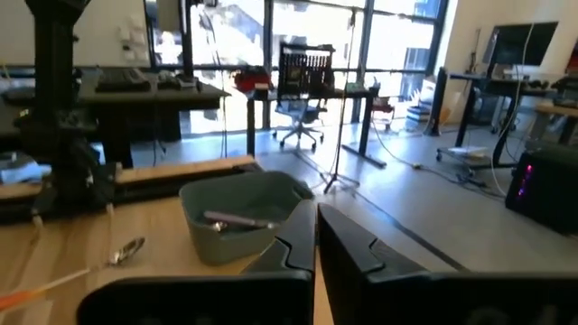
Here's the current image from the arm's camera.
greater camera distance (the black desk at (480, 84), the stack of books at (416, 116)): stack of books
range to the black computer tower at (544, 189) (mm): 2196
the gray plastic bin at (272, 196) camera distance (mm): 580
